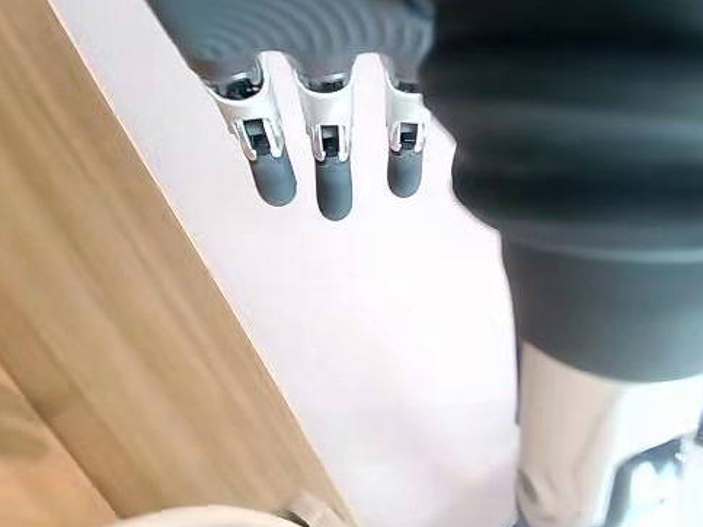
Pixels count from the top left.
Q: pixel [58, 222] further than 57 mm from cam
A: yes
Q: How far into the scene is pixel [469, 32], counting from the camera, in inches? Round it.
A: approx. 2 in
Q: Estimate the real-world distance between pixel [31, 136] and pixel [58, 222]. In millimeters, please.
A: approx. 25 mm
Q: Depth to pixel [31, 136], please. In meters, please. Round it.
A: approx. 0.13 m
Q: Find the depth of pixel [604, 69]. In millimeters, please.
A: approx. 43 mm
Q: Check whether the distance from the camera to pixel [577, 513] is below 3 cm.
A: no
